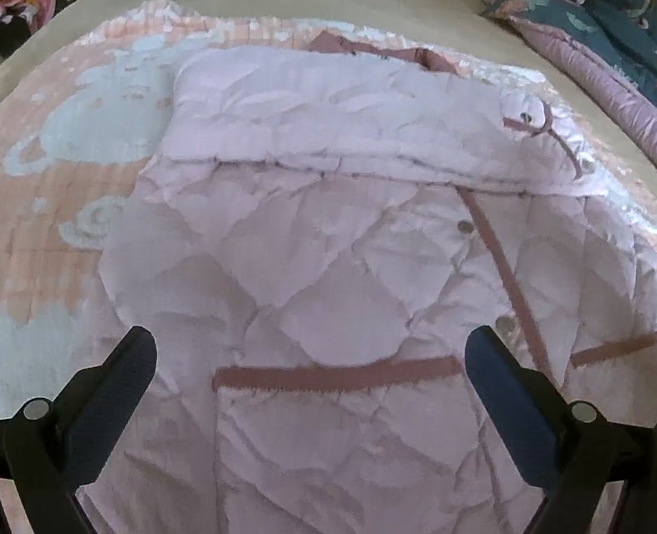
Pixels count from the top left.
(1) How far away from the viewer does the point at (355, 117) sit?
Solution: 29.3 cm
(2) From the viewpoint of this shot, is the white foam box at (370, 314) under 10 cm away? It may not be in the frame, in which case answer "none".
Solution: none
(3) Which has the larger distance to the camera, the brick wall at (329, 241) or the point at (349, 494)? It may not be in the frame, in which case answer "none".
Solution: none
